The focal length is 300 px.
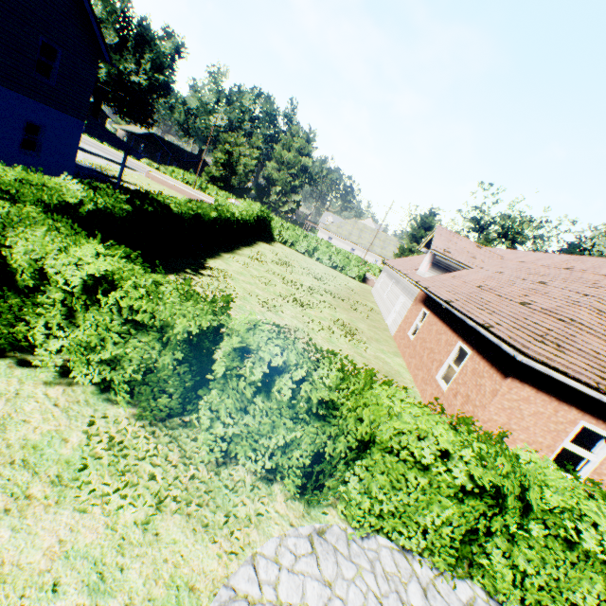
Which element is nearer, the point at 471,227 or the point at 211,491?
the point at 211,491

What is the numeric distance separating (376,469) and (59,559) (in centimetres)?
391

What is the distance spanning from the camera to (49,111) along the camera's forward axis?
14.8m

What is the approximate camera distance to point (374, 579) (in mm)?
4332

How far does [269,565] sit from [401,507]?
1.99 meters

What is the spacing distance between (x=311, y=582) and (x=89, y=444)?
3541mm

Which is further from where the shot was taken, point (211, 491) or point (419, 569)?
point (419, 569)

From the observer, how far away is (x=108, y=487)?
12.8ft

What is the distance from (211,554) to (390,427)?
9.25 ft

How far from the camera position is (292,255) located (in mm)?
31250

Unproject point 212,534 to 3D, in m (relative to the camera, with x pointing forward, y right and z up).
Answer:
(3.94, -1.18, -3.01)

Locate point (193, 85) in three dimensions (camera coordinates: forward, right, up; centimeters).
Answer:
(7712, -2784, 5531)

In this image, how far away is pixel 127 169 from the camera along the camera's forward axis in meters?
35.7

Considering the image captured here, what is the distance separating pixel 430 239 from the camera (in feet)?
63.2

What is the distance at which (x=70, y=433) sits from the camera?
433cm

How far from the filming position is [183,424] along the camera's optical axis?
207 inches

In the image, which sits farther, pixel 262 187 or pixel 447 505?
pixel 262 187

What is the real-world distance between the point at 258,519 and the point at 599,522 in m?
4.68

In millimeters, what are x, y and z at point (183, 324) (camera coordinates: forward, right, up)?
(4367, -1726, -307)

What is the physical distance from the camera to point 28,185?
652cm

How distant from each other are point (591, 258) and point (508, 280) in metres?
3.92

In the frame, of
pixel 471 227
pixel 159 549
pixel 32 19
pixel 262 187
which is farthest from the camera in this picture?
pixel 262 187

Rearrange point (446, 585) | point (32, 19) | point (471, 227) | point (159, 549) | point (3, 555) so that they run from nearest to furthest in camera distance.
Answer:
point (3, 555) < point (159, 549) < point (446, 585) < point (32, 19) < point (471, 227)
